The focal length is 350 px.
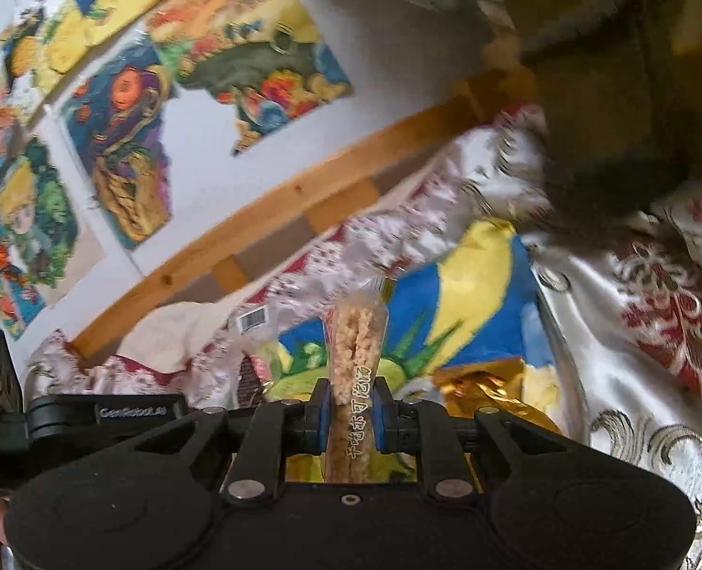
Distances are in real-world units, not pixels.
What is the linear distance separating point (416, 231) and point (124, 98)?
59.5cm

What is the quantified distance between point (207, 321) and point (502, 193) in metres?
0.472

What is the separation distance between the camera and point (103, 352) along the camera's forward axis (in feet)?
2.028

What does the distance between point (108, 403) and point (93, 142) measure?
66.5 cm

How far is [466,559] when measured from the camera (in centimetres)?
3.7

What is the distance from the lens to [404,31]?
0.504m

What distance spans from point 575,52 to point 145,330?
689mm

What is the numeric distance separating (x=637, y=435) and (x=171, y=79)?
2.532 ft

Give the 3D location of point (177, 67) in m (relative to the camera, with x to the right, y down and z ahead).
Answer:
(-0.314, -0.400, 0.501)

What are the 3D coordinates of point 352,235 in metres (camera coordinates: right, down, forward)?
(0.002, -0.066, 0.470)

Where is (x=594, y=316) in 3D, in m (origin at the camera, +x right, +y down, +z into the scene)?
(0.165, 0.020, 0.199)

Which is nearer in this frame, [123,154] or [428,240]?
[428,240]

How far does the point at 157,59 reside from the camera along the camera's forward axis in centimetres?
48.8

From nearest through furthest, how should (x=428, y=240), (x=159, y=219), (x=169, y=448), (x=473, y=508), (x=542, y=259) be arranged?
(x=473, y=508)
(x=169, y=448)
(x=542, y=259)
(x=428, y=240)
(x=159, y=219)

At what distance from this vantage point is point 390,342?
1.128 ft

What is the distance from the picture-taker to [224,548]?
3.9 cm

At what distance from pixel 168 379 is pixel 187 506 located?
0.516 meters

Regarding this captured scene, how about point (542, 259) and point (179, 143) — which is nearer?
point (542, 259)

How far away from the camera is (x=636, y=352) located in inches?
6.40

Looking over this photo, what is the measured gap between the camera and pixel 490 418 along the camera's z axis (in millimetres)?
84

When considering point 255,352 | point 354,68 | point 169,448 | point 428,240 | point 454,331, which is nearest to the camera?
point 169,448

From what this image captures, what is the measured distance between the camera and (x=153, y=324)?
57.0cm

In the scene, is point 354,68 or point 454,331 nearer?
point 454,331
